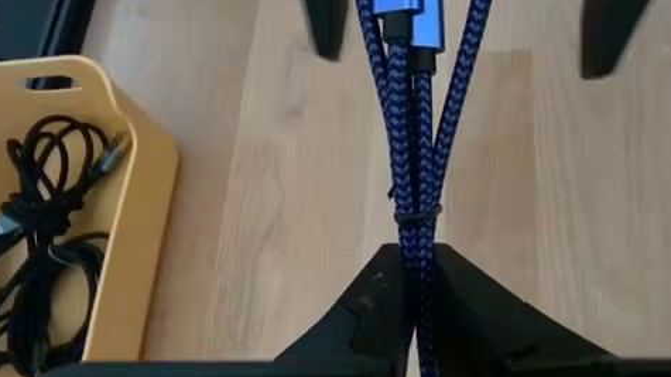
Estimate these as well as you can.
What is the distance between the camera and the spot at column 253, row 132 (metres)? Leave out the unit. 0.305
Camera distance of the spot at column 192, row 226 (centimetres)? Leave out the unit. 30.2
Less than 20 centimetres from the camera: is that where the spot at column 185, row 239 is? no
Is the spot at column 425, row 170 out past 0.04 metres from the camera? yes
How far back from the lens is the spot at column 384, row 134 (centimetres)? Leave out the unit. 27.1
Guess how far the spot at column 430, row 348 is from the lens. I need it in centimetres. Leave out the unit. 9.3
